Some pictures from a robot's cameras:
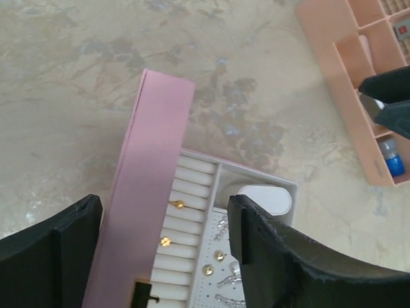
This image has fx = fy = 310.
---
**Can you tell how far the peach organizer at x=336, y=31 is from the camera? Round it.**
47 cm

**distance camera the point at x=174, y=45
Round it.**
42 cm

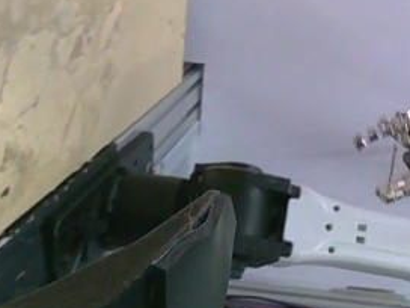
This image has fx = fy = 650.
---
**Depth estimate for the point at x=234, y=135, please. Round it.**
85 cm

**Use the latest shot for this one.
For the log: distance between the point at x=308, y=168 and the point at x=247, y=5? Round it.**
22 cm

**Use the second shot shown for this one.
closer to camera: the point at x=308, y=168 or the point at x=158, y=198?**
the point at x=158, y=198

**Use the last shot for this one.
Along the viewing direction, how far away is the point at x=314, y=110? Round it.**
81 cm

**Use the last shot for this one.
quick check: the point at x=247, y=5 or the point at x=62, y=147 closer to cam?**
the point at x=62, y=147

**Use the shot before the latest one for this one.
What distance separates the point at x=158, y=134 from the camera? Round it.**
15 cm

